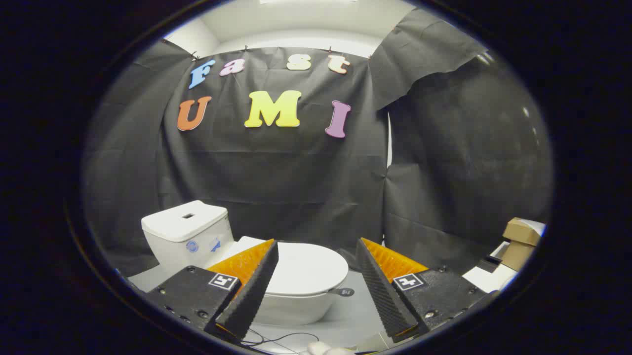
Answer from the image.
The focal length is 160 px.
If you measured straight from the point at (414, 278) to the black cloth wall at (306, 187) with a ruler, what would you get? Measure in cm. A rough figure will do. Write numbers in words.
Answer:
one hundred eight centimetres
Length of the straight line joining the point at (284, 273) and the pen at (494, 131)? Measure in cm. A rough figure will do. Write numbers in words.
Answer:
not found
Is the point at (360, 64) nearer to the camera than the lid at (303, 268), or the other way round?
Answer:
the lid at (303, 268)
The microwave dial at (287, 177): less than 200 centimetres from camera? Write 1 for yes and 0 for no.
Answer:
microwave dial not found
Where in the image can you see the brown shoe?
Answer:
no brown shoe in view
What's the as-the-crow-flies distance from the point at (338, 218) to the point at (340, 172)? Measure in cm. A rough figure will do. Write numbers in words.
Answer:
forty-one centimetres
